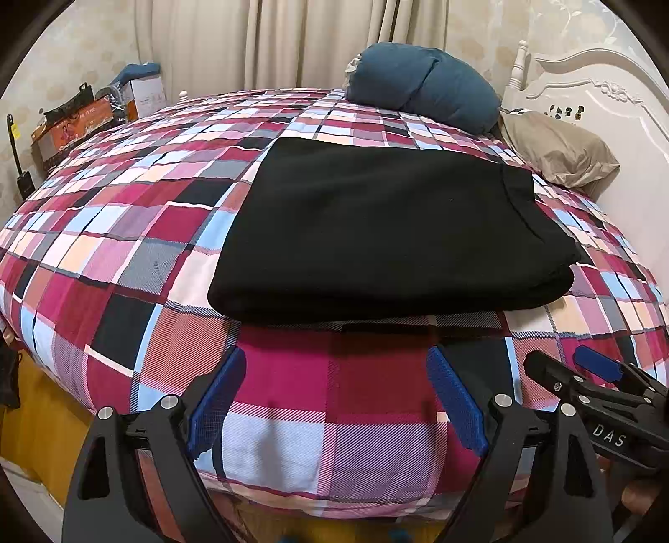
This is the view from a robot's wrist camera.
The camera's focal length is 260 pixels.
The range from the camera to the point at <529, 180> is 227 millimetres.
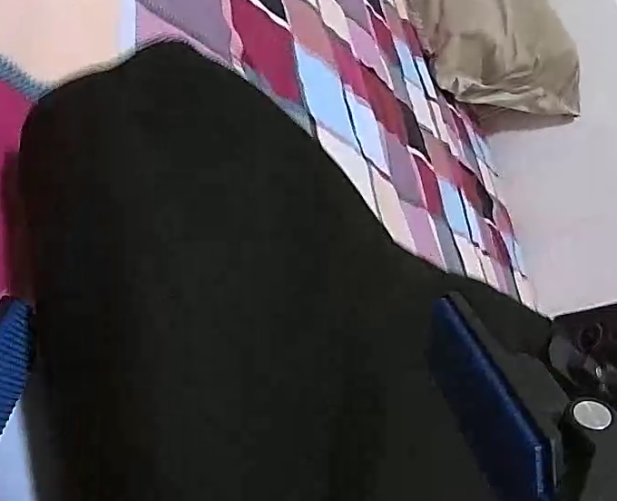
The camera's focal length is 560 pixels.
The range from the camera to the point at <309, 28> is 358 millimetres.
